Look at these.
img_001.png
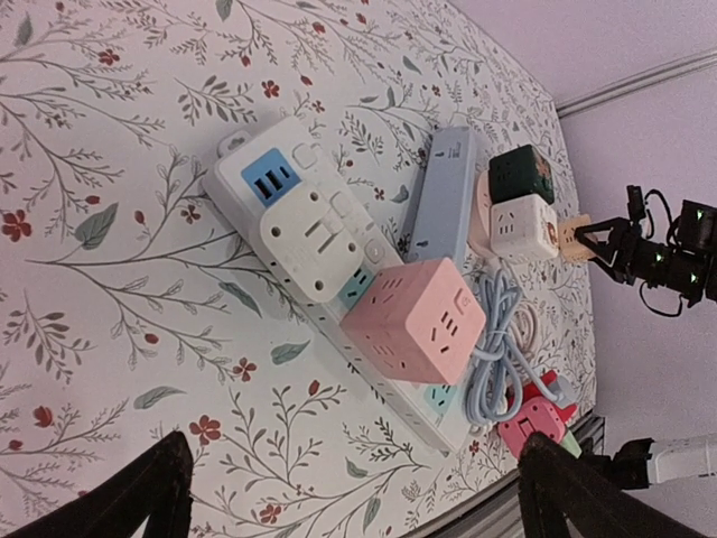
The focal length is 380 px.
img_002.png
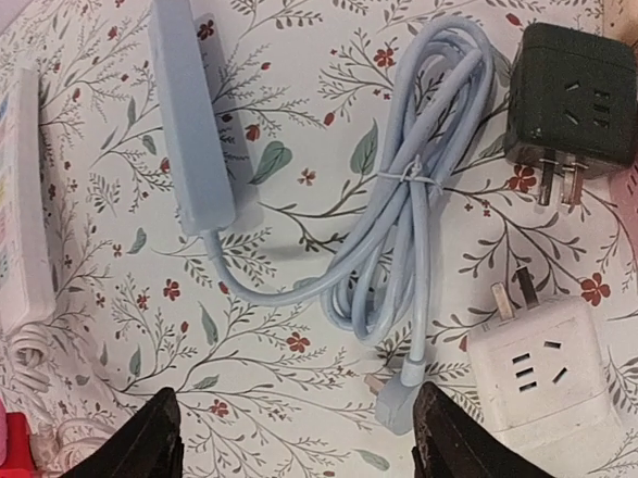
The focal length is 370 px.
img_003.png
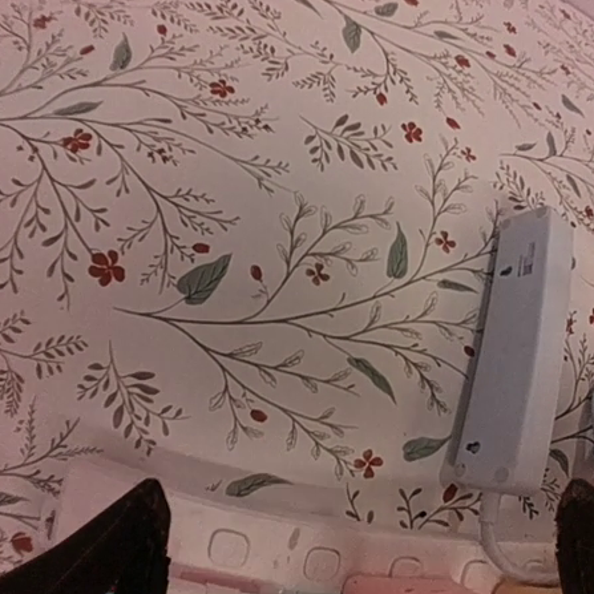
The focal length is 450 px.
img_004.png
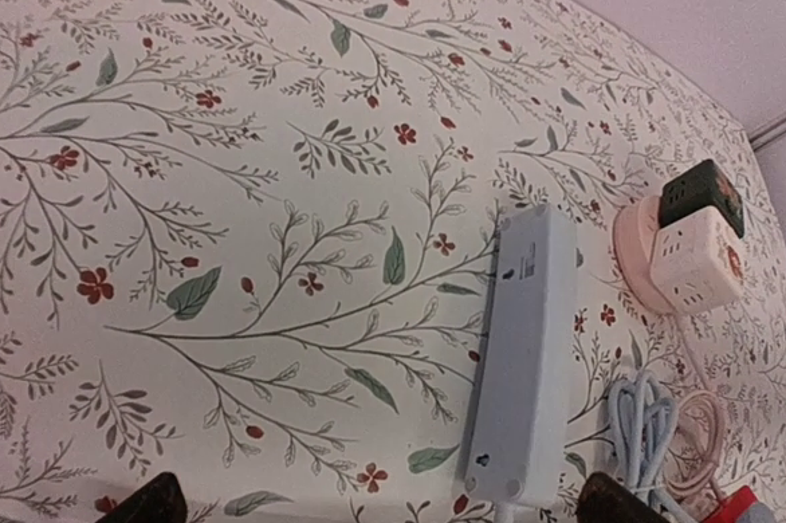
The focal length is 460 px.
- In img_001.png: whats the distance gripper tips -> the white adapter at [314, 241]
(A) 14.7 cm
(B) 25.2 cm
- A
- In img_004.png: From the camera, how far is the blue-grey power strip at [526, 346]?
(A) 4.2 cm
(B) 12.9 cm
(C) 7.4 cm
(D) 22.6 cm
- D
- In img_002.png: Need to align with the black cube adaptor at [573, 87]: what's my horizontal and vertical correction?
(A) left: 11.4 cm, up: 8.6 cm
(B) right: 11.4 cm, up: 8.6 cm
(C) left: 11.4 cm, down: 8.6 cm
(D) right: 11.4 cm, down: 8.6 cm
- B
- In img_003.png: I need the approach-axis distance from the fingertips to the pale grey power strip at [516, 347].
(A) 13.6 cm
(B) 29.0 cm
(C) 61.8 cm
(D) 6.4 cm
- A
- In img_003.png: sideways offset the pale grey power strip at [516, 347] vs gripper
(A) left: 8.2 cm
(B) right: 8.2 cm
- B
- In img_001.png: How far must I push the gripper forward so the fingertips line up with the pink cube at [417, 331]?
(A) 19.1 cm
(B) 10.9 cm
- B
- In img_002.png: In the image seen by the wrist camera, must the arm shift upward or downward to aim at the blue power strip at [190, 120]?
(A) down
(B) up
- B
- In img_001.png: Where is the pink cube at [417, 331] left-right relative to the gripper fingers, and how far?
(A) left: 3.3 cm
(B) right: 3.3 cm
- B
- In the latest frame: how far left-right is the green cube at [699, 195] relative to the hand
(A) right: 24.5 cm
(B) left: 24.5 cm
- A
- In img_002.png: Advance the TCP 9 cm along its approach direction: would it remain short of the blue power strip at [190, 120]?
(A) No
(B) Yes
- B
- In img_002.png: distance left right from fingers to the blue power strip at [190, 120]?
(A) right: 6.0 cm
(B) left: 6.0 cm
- B
